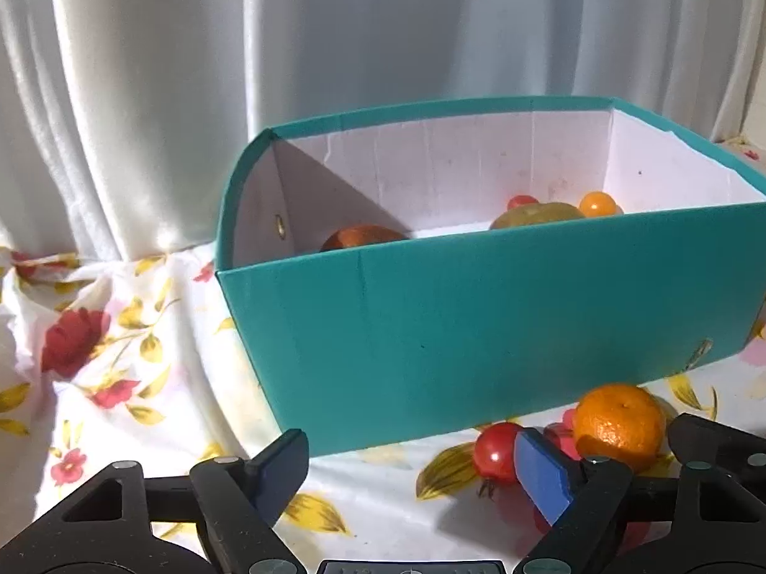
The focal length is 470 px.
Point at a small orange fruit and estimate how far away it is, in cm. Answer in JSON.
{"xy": [619, 422], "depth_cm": 18.2}
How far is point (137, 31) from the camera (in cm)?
26.0
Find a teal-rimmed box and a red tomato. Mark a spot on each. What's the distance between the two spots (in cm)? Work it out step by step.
Teal-rimmed box: pixel (378, 344), depth ≈ 17.7 cm
Red tomato: pixel (495, 445), depth ≈ 19.0 cm
Gap in the image plane ≈ 6.5 cm
Depth gap = 19.0 - 17.7 = 1.3 cm
Total distance = √(gap in the image plane² + depth gap²) = √(6.5² + 1.3²) = 6.6 cm
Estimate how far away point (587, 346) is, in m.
0.200
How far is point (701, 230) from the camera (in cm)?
17.0
